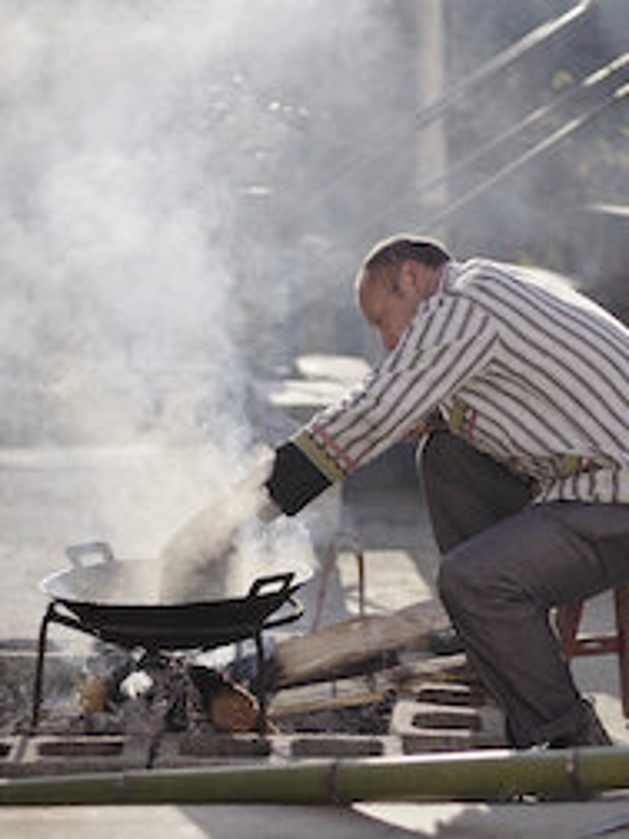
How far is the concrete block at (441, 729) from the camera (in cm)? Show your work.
Edge pixels: (390, 726), (504, 726)
Actual size ≈ 31.4 cm
Apparent size = 504 − 390 = 114 px
Focal length ≈ 1780 px
Distance = focal length × actual size / apparent size = 1780 × 31.4 / 114 = 490.3 cm
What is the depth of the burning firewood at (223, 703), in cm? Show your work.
Edge pixels: (190, 667), (257, 729)
Actual size ≈ 25.0 cm
Apparent size = √((257 − 190)² + (729 − 667)²) = 91 px
Distance = focal length × actual size / apparent size = 1780 × 25.0 / 91 = 489.0 cm
